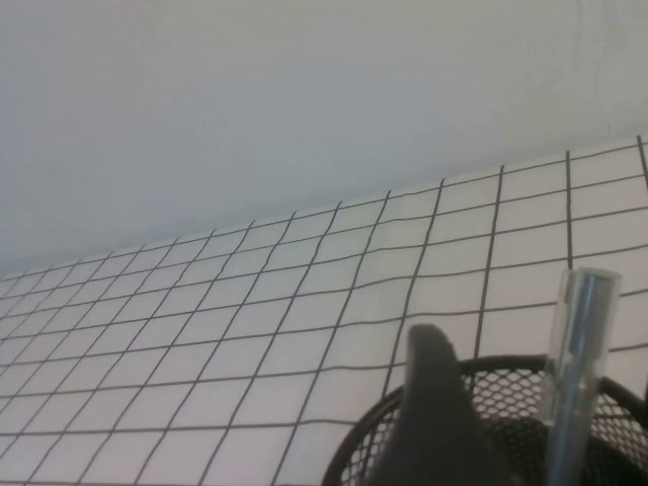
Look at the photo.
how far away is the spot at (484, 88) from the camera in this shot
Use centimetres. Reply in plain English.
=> The spot at (484, 88) sits about 48.2 centimeters away.
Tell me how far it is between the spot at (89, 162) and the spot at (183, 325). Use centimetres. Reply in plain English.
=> Somewhere around 24.6 centimeters.
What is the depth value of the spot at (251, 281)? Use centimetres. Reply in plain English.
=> It's about 53.1 centimeters away.
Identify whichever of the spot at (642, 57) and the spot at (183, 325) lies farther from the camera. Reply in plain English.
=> The spot at (183, 325) is more distant.
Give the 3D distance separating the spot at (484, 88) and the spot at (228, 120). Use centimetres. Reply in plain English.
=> The distance is about 23.1 centimeters.
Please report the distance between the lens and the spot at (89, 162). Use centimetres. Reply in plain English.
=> Roughly 65.5 centimeters.
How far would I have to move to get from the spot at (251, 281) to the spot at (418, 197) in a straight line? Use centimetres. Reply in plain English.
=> That's roughly 16.3 centimeters.
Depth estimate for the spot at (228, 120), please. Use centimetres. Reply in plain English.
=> Depth: 57.1 centimeters.
